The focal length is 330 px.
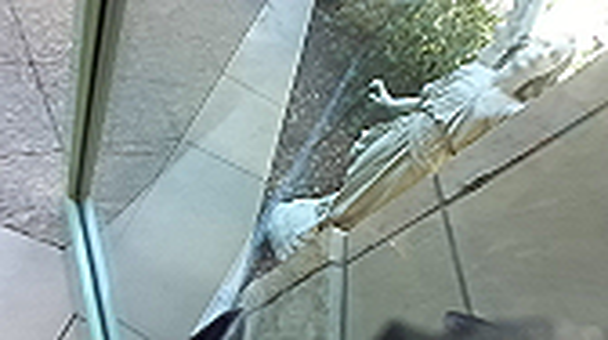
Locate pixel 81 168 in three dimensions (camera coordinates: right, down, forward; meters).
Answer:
(-0.661, -0.005, 0.973)

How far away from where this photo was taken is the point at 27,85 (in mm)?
1411

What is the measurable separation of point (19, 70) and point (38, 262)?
34.10 inches

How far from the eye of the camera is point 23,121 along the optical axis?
1.392 meters

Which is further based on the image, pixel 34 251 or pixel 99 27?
pixel 34 251

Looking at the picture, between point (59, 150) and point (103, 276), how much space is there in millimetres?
650

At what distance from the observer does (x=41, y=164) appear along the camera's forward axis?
1.288 meters

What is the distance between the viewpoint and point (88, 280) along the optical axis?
99.8 centimetres

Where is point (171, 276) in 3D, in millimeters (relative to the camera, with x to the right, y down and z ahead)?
(-462, 378, 1151)

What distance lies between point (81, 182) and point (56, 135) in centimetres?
50.5

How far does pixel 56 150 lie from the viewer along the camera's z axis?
134.3 cm

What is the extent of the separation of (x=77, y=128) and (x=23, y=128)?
2.672ft

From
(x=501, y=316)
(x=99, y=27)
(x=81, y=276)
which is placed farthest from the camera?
(x=81, y=276)

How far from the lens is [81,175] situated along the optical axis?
3.288 ft

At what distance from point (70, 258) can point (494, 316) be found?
4.024 ft

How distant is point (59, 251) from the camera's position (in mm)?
1143

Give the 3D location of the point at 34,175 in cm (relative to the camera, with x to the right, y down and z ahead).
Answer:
(-105.0, 2.2, 127.5)

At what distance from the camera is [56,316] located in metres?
1.091

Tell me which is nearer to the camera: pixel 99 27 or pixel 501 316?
pixel 501 316

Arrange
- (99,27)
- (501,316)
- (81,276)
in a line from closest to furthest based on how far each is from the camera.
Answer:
(501,316) → (99,27) → (81,276)

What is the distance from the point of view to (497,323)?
221 millimetres

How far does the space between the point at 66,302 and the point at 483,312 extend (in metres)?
1.267

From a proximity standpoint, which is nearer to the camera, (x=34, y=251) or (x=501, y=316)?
(x=501, y=316)
